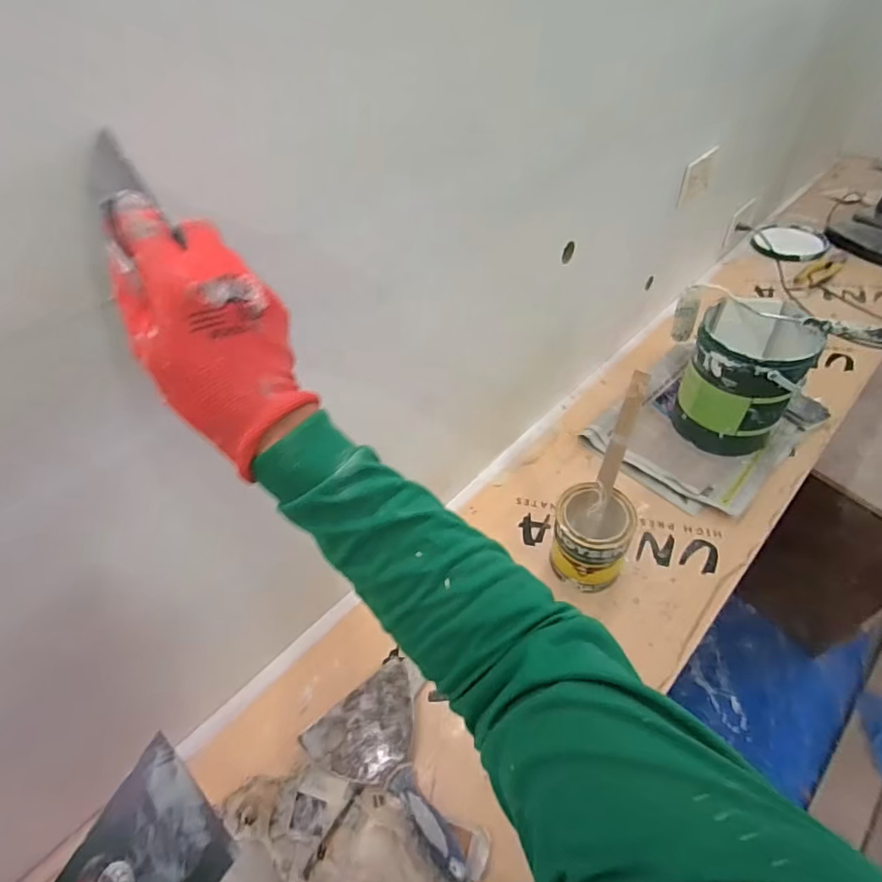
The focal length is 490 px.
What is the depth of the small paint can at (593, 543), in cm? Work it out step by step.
Edges: (594, 481), (593, 591)
Actual size: about 15.8 cm
Size in the image = sqrt((594 - 593)^2 + (591 - 481)^2) = 110 px
Distance = focal length * actual size / size in the image = 490 * 15.8 / 110 = 70.4 cm
